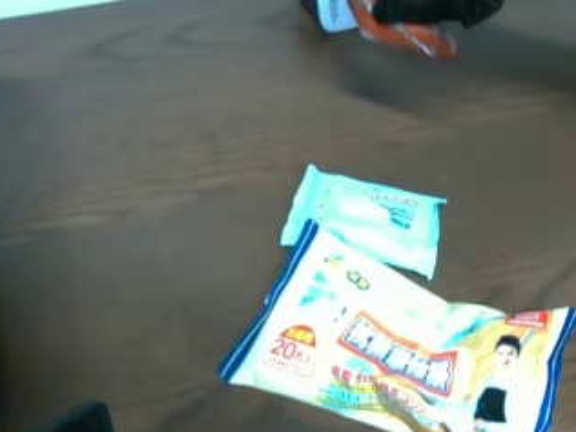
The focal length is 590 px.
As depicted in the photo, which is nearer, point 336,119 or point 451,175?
point 451,175

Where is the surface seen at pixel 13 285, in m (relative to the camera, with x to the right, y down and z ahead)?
(-0.209, 0.054, 0.501)

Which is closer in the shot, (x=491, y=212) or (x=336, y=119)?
(x=491, y=212)

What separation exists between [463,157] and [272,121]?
0.631 ft

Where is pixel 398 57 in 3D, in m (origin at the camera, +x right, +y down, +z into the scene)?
(0.125, -0.179, 0.659)

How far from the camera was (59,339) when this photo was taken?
46.6 centimetres

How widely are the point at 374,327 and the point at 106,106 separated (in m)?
0.375

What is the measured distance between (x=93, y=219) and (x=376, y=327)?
26.8cm

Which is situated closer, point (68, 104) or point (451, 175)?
point (451, 175)

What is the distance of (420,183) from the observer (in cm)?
53.7

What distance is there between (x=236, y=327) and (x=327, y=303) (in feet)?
0.264

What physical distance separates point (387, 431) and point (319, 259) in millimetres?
130

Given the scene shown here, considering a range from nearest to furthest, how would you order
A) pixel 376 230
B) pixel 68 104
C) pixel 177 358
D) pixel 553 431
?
pixel 553 431, pixel 177 358, pixel 376 230, pixel 68 104

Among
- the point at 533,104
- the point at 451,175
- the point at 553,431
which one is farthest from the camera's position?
the point at 533,104

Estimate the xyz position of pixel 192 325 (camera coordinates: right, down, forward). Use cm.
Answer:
(-6.9, 8.2, 46.3)

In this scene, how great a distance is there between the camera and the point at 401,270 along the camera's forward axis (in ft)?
1.562

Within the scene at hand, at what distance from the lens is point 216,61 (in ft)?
2.200

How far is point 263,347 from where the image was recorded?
1.412ft

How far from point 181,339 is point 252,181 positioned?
0.163 meters

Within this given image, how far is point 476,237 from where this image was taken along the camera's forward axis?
0.493m

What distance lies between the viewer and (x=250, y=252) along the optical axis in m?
0.501

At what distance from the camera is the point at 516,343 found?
376 mm

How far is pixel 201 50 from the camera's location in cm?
68.4
